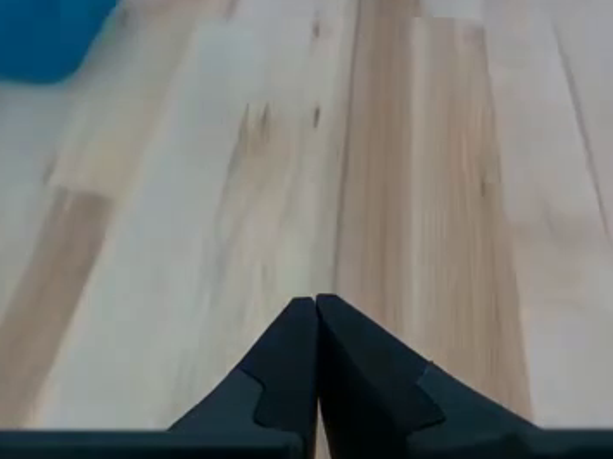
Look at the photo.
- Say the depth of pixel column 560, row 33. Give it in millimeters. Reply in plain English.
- The z-distance from the camera to pixel column 560, row 33 is 359 millimeters.
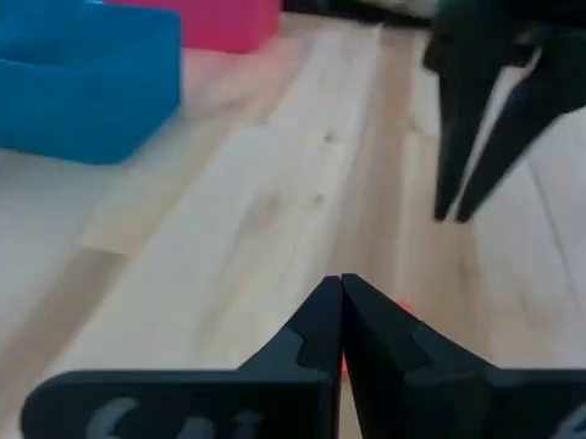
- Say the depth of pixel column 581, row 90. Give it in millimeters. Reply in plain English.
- The z-distance from the camera to pixel column 581, row 90 is 138 millimeters.
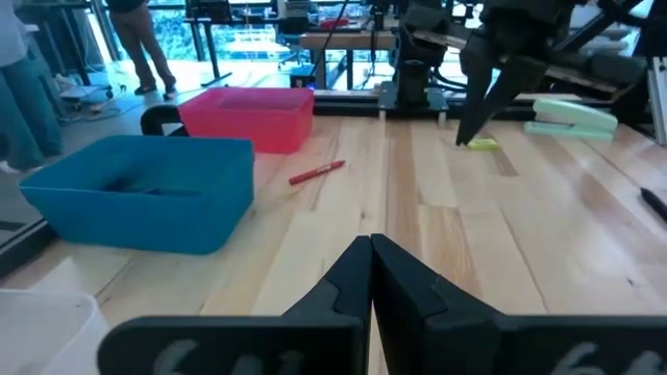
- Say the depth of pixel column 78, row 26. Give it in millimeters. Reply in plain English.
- The z-distance from the camera to pixel column 78, row 26 is 3457 millimeters.
